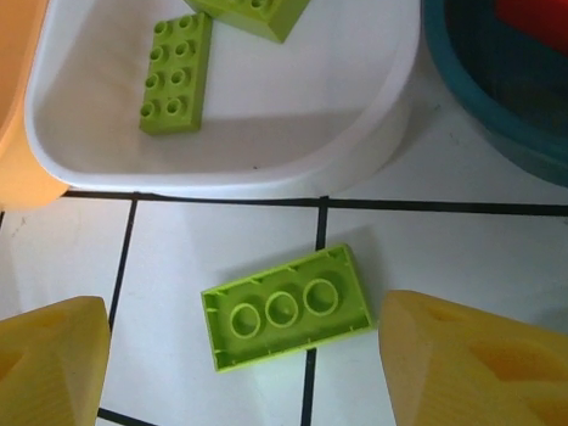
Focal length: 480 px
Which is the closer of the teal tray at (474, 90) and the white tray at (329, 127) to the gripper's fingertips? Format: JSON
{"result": "teal tray"}
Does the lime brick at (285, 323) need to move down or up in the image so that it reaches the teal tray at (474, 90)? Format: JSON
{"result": "up"}
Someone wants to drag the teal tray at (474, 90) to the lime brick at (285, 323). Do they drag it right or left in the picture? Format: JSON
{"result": "left"}
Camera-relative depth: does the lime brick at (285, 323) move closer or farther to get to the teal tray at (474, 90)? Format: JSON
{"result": "closer"}
